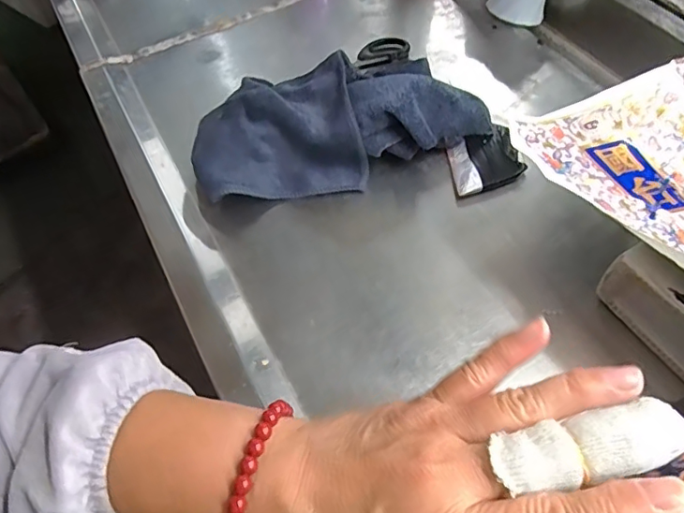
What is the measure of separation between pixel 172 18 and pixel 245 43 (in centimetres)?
43.6

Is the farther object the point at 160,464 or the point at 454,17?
the point at 454,17

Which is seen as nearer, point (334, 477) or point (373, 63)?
point (334, 477)

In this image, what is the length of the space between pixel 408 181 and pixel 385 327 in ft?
0.455

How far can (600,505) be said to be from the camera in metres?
0.176

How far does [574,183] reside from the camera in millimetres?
313

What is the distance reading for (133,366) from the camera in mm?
264

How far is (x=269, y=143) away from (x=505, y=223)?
202 mm

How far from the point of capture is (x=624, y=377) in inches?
8.02

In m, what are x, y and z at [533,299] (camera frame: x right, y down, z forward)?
(0.135, 0.030, 0.374)

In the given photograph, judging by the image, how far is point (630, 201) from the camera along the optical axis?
32.0cm

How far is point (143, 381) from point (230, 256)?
16.6 cm

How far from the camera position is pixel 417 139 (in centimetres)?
41.8

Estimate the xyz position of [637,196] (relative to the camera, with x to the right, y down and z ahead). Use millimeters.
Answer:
(182, -37, 326)

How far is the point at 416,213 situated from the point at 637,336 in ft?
0.579

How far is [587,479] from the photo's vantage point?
0.189 m

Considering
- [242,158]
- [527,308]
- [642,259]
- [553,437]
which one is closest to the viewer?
[553,437]

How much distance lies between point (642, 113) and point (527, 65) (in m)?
0.239

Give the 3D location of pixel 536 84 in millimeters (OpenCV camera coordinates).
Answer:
(214, -189, 583)

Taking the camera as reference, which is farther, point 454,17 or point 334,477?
point 454,17

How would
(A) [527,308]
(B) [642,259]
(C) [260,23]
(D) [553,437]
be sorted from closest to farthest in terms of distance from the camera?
(D) [553,437], (B) [642,259], (A) [527,308], (C) [260,23]

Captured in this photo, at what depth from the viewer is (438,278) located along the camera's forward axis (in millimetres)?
387

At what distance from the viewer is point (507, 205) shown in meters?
0.423
